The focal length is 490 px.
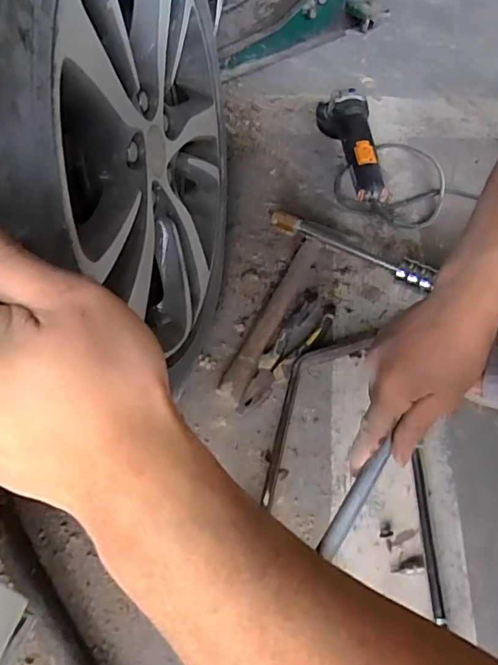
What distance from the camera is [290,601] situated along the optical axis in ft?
0.56

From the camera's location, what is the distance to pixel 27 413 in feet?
0.60

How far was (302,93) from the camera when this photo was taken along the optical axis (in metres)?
1.08

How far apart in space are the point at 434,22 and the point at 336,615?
59.45 inches

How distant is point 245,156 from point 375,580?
74.4cm

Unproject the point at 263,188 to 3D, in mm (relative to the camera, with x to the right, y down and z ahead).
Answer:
(29, -277, 906)

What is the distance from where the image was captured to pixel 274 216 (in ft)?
2.62

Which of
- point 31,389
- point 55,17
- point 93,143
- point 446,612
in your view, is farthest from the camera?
point 446,612

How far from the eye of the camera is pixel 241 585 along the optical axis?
0.559 ft

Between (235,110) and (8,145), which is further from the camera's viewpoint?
(235,110)

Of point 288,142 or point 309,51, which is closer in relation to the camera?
point 288,142

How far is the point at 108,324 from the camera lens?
0.621 feet

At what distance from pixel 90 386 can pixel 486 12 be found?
156.4cm

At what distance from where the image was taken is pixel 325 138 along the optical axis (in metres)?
0.96

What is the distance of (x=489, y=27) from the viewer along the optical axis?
1130 millimetres

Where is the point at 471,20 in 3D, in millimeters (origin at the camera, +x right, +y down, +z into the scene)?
(623, -875, 1174)

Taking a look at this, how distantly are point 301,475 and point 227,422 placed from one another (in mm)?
115

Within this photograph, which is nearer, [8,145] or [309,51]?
[8,145]

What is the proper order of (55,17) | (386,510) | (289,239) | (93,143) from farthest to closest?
(289,239), (386,510), (93,143), (55,17)

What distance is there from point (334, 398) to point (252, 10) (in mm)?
1033

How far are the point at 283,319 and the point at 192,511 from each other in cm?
56.7

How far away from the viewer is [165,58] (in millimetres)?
499

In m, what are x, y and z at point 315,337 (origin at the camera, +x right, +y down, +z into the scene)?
(0.098, 0.002, 0.704)
